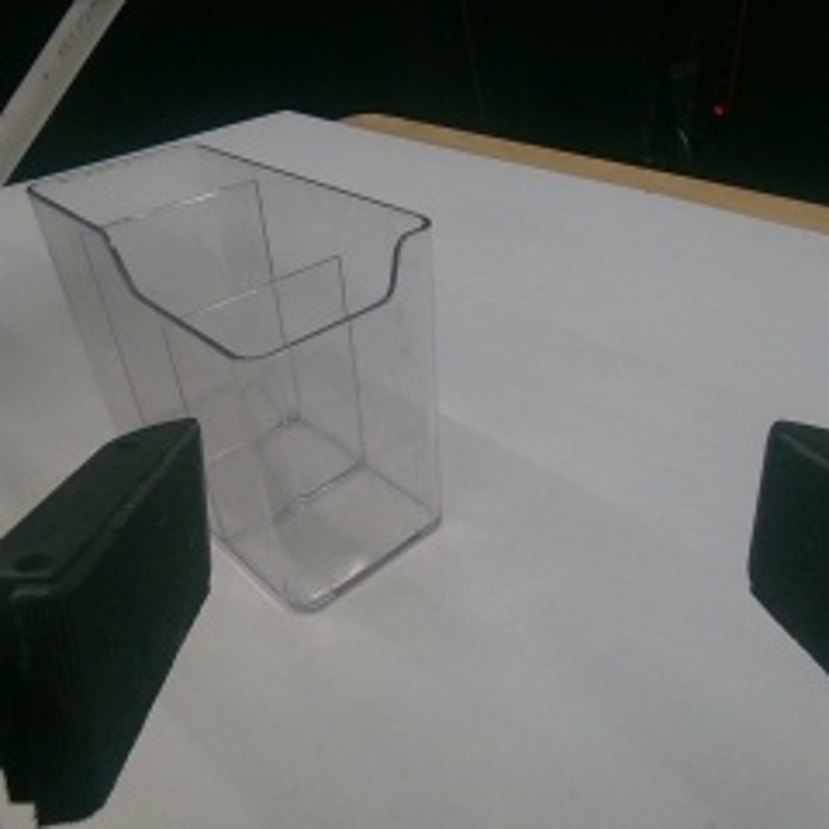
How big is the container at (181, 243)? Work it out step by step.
Real size ≈ 15.1 cm
Opposite edges: (208, 151), (363, 576)
Size in the image = sqrt((363 - 208)^2 + (576 - 151)^2) = 452 px
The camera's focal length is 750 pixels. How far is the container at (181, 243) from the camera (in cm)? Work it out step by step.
Distance = focal length * real size / size in the image = 750 * 15.1 / 452 = 25.1 cm
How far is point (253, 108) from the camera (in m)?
0.890
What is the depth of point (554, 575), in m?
0.223
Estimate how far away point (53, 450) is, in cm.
28.9
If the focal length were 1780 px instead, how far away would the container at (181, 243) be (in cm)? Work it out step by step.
Distance = focal length * real size / size in the image = 1780 * 15.1 / 452 = 59.5 cm
